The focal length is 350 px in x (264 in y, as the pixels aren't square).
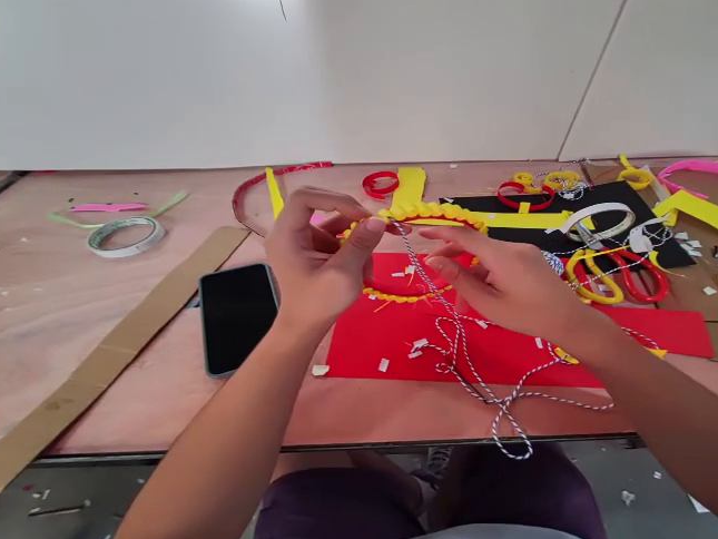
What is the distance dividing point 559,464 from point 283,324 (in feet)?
1.825

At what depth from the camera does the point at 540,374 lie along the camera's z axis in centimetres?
33.1

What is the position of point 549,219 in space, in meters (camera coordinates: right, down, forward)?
(0.288, -0.099, 0.492)

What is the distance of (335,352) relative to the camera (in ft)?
1.258

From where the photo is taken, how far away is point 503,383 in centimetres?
33.2

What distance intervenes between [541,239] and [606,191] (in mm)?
188

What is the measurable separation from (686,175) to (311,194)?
2.293 feet

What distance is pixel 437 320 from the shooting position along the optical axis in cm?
38.6

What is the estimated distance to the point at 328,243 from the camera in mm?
279

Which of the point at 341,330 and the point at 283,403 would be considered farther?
the point at 341,330

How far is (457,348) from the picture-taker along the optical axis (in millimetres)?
362

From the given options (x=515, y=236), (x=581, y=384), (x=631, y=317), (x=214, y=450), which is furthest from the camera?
(x=515, y=236)

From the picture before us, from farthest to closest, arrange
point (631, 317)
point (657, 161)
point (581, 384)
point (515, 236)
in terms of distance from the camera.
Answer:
point (657, 161), point (515, 236), point (631, 317), point (581, 384)

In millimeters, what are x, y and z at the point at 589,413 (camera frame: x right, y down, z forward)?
(210, 174, 304)

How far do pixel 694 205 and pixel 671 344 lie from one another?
31.1 cm

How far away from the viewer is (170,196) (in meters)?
0.623

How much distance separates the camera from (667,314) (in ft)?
1.160

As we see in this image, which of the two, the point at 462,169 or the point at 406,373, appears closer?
the point at 406,373

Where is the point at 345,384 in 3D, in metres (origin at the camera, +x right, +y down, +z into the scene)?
(-0.012, 0.149, 0.359)

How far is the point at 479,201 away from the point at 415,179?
125mm

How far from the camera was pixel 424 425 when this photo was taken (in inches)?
12.52

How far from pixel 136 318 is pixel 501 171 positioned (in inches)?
23.48
